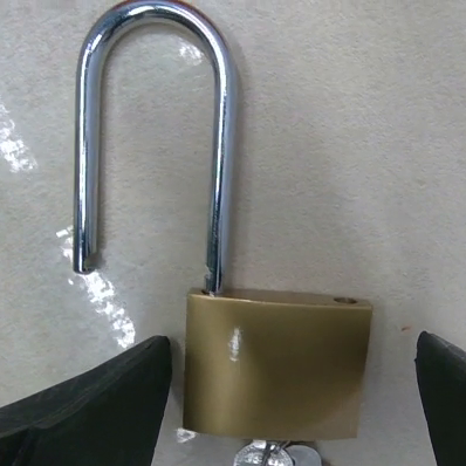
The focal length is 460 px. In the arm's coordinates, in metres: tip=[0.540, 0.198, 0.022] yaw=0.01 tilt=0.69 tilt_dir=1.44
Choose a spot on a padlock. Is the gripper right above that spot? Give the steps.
Padlock: pixel (276, 360)
Going straight down, the gripper lands at: (290, 343)
Gap right in the image ≈ -0.006 m
Gap up in the image ≈ -0.002 m
Image right, in the arm's axes = (cos(yaw), sin(yaw)) = (cos(0.01), sin(0.01)) = (1.000, 0.010)
Image up, in the arm's axes = (-sin(yaw), cos(yaw)) = (-0.010, 1.000)
Move = gap right · image right + gap up · image up = -0.006 · (1.000, 0.010) + (-0.002) · (-0.010, 1.000) = (-0.006, -0.002) m
New position = tip + move = (0.540, 0.198) + (-0.006, -0.002) = (0.534, 0.196) m
Distance to move = √((-0.006)² + (-0.002)²) = 0.006 m
Lined up (within 0.02 m)? 0.006 < 0.02, so yes
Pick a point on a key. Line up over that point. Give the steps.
Key: pixel (264, 465)
Going straight down, the gripper lands at: (290, 343)
Gap right in the image ≈ -0.009 m
Gap up in the image ≈ -0.047 m
Image right, in the arm's axes = (cos(yaw), sin(yaw)) = (cos(0.01), sin(0.01)) = (1.000, 0.010)
Image up, in the arm's axes = (-sin(yaw), cos(yaw)) = (-0.010, 1.000)
Move = gap right · image right + gap up · image up = -0.009 · (1.000, 0.010) + (-0.047) · (-0.010, 1.000) = (-0.009, -0.047) m
New position = tip + move = (0.540, 0.198) + (-0.009, -0.047) = (0.531, 0.151) m
Distance to move = √((-0.009)² + (-0.047)²) = 0.048 m
Lined up already (within 0.02 m)? 0.048 ≥ 0.02, so no
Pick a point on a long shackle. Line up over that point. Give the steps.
Long shackle: pixel (89, 152)
Going straight down, the gripper lands at: (290, 343)
Gap right in the image ≈ -0.059 m
Gap up in the image ≈ 0.060 m
Image right, in the arm's axes = (cos(yaw), sin(yaw)) = (cos(0.01), sin(0.01)) = (1.000, 0.010)
Image up, in the arm's axes = (-sin(yaw), cos(yaw)) = (-0.010, 1.000)
Move = gap right · image right + gap up · image up = -0.059 · (1.000, 0.010) + 0.060 · (-0.010, 1.000) = (-0.060, 0.059) m
New position = tip + move = (0.540, 0.198) + (-0.060, 0.059) = (0.480, 0.257) m
Distance to move = √((-0.060)² + 0.059²) = 0.084 m
Lined up already (within 0.02 m)? 0.084 ≥ 0.02, so no
